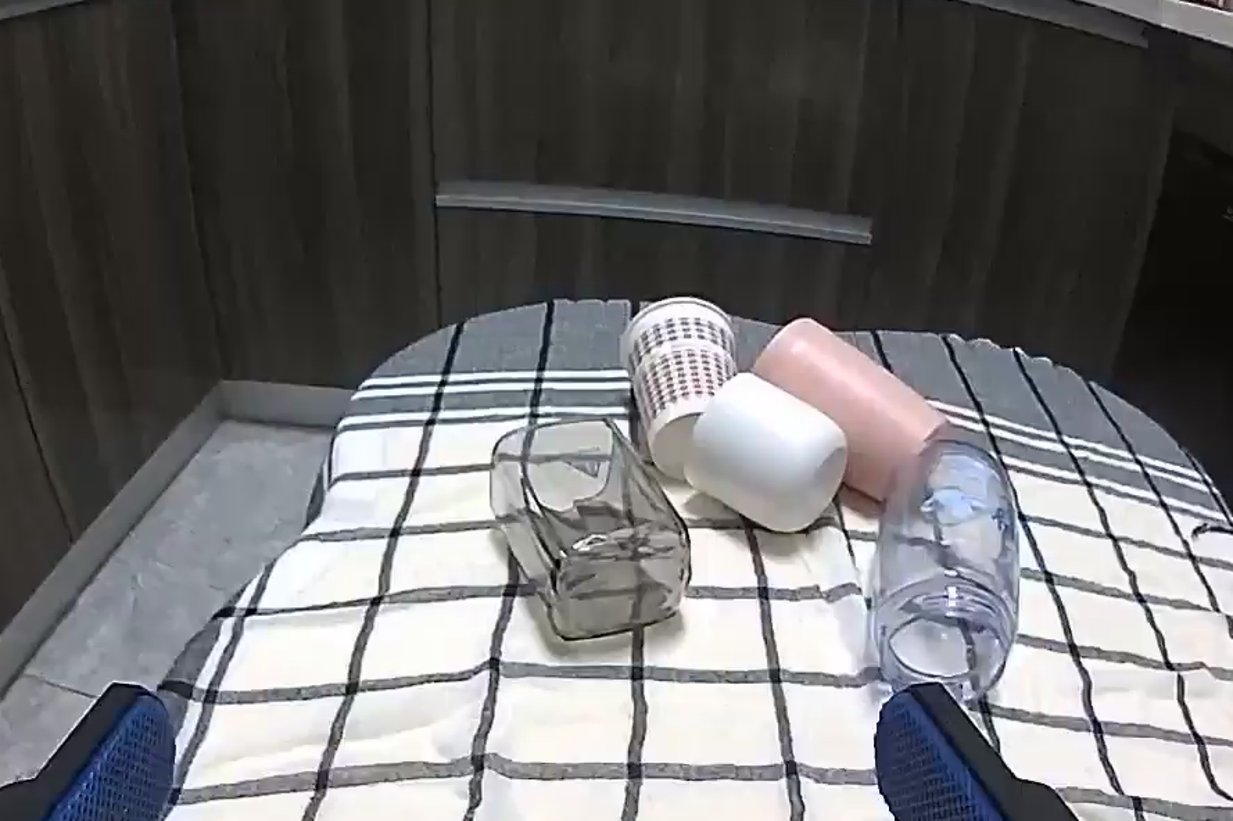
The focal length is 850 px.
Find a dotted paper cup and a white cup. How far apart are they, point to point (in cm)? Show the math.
Dotted paper cup: at (676, 350), depth ≈ 47.5 cm
White cup: at (769, 455), depth ≈ 40.5 cm
Difference across the image ≈ 6.8 cm
Depth difference = 47.5 − 40.5 = 7.0 cm
Total distance = √(difference across the image² + depth difference²) = √(6.8² + 7.0²) = 9.8 cm
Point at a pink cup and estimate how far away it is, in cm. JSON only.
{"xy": [884, 418], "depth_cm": 42.6}
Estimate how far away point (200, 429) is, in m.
1.325
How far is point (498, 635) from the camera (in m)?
0.366
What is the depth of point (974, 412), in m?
0.532
